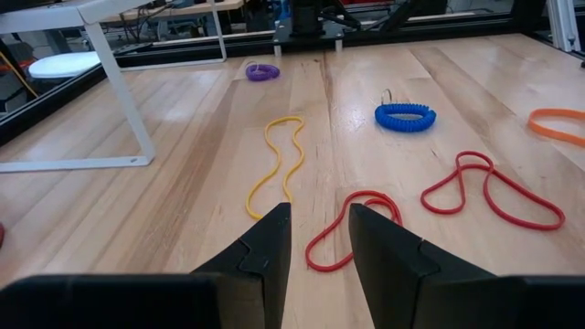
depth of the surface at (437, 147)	261 mm
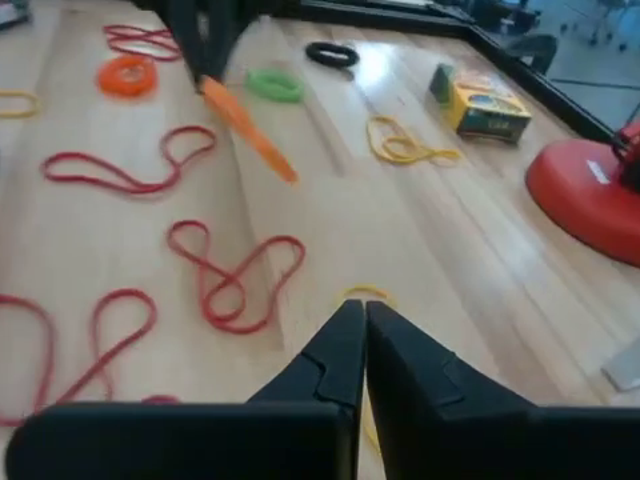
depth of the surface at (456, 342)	232 mm
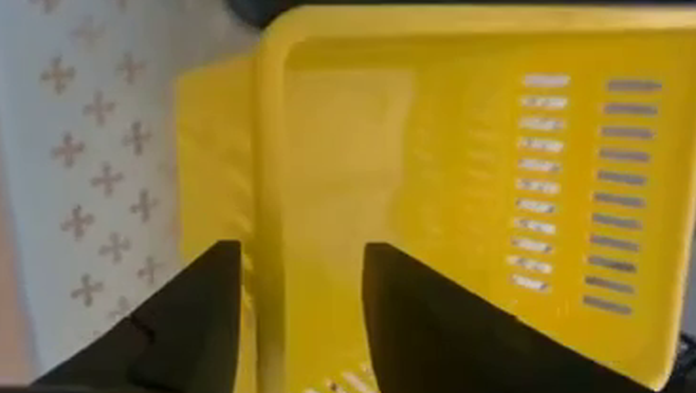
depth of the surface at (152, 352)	63 mm
